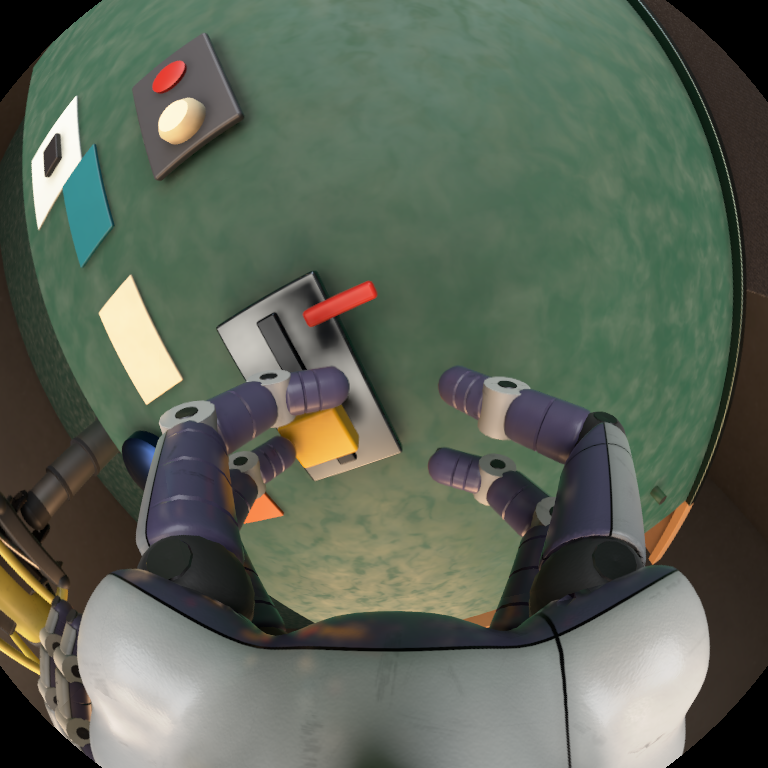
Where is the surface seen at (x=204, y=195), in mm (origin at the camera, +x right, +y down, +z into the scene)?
(-158, -166, 180)

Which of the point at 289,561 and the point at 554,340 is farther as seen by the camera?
the point at 289,561

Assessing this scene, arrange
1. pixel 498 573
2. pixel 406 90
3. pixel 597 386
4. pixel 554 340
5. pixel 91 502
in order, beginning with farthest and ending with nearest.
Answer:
pixel 91 502, pixel 498 573, pixel 597 386, pixel 554 340, pixel 406 90

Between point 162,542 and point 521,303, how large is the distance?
277 mm

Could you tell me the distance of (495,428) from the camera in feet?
0.450

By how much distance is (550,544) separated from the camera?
0.188 feet

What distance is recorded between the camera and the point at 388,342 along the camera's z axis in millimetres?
243

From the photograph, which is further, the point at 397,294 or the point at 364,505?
the point at 364,505

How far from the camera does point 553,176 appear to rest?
18.0cm

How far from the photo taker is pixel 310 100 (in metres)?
0.151

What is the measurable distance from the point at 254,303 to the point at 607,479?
238mm

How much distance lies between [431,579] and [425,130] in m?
0.600

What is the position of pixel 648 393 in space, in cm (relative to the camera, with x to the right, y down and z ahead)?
(36.4, 1.3, 27.6)

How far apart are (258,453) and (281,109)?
28.2cm

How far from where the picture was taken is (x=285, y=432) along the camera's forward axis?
0.211 m

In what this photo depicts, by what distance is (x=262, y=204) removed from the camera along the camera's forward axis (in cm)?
19.0

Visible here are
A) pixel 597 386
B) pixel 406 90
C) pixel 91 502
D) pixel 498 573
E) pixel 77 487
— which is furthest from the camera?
pixel 91 502

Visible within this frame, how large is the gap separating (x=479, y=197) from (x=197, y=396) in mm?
329

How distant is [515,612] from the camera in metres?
0.078

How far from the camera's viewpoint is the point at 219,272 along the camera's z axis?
8.30 inches

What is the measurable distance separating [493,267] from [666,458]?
51.2cm

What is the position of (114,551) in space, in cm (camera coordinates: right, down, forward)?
(-198.6, 123.4, 117.4)
